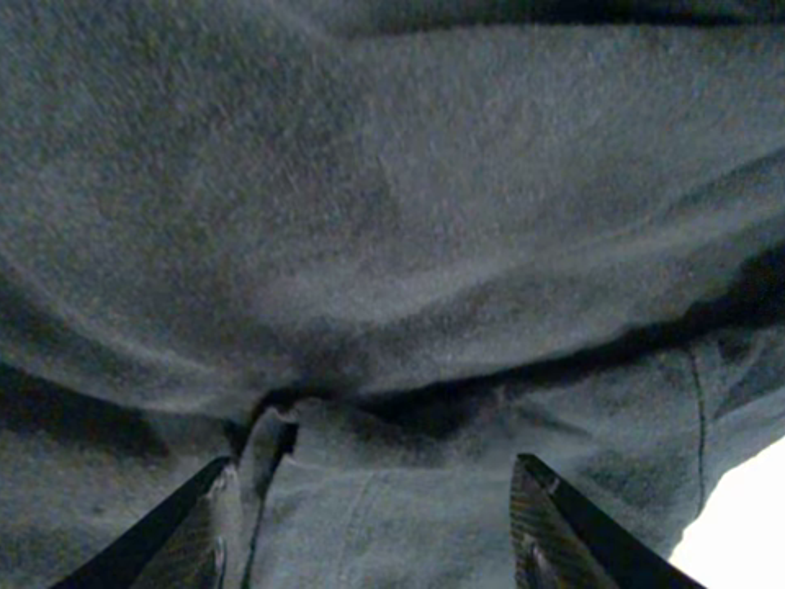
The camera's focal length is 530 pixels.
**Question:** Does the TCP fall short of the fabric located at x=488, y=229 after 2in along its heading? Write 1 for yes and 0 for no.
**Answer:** 0

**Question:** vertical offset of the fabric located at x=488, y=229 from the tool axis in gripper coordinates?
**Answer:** 1.5in up

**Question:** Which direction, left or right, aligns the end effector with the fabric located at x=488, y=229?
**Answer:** right

